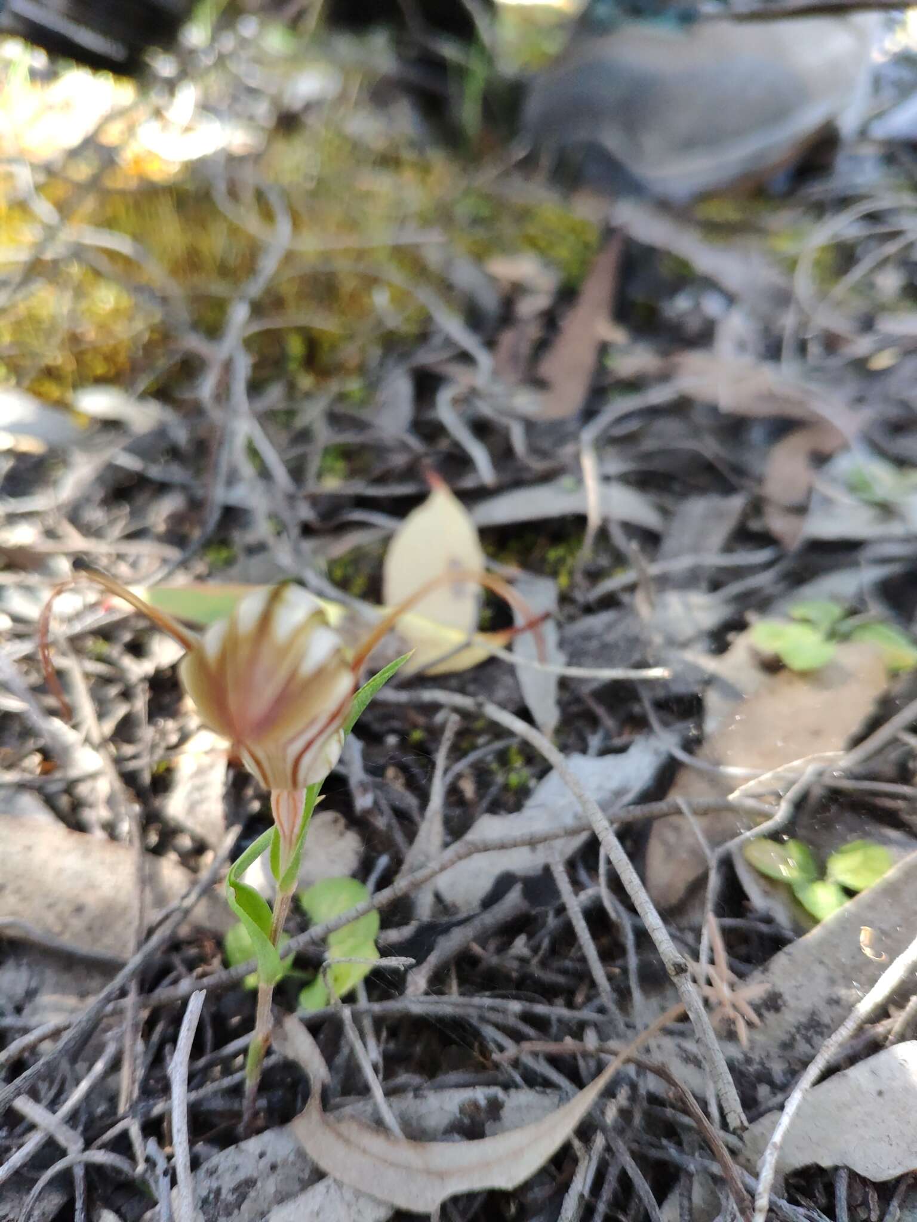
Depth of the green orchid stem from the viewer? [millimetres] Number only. 189
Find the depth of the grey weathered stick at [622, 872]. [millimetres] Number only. 200
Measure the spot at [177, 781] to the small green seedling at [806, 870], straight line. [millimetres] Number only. 150
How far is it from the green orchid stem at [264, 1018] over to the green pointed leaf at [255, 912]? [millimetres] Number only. 24
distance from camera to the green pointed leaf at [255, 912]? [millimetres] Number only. 180
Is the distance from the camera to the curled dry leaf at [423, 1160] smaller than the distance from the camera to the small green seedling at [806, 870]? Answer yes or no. Yes
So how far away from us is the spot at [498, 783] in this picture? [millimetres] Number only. 253
